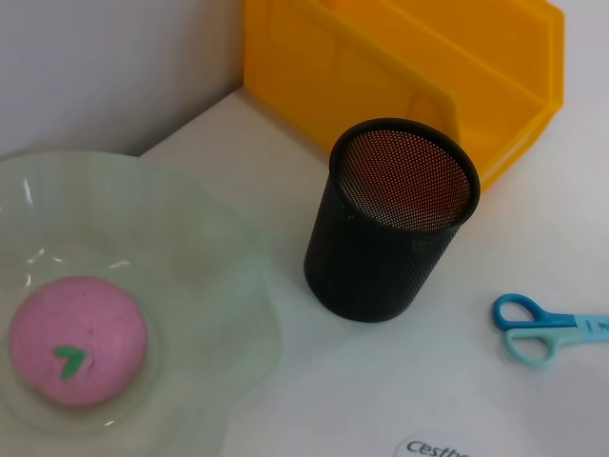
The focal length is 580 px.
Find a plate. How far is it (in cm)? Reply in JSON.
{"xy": [201, 248], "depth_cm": 35.2}
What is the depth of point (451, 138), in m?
0.34
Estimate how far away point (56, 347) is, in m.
0.28
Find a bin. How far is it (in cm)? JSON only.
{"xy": [381, 67], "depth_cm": 35.3}
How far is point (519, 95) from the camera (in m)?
0.44
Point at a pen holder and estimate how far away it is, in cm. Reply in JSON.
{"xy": [390, 233], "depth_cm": 29.3}
